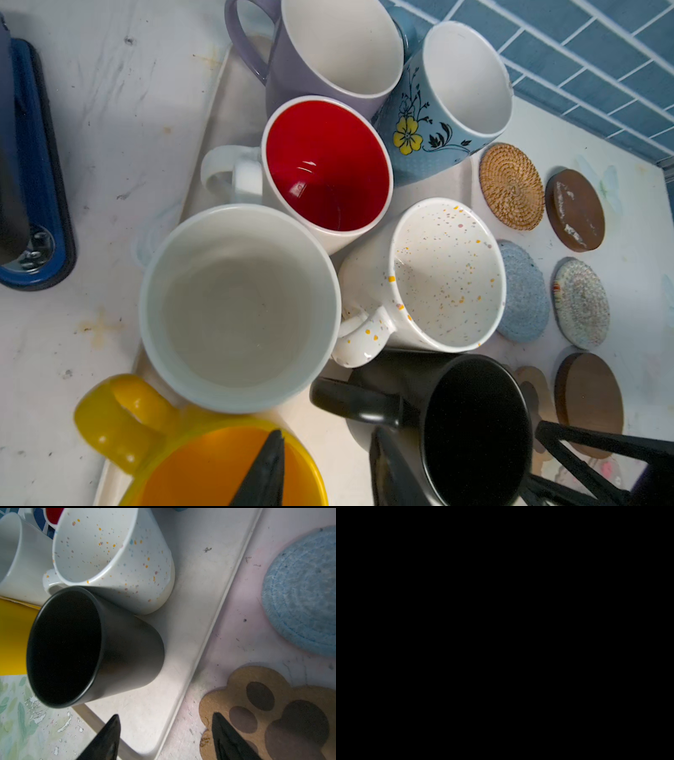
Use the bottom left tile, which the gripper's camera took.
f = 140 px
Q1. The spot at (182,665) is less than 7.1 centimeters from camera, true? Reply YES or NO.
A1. NO

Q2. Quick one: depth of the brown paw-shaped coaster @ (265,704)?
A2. Estimated at 12.8 centimeters.

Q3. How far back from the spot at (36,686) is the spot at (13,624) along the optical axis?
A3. Roughly 4.2 centimeters farther from the camera.

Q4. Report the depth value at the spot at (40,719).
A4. That's 23.9 centimeters.

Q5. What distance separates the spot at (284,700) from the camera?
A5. Roughly 12.4 centimeters.

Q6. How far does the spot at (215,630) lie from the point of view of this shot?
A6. The camera is 15.8 centimeters from the spot at (215,630).

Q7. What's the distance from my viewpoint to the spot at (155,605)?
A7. Approximately 15.9 centimeters.

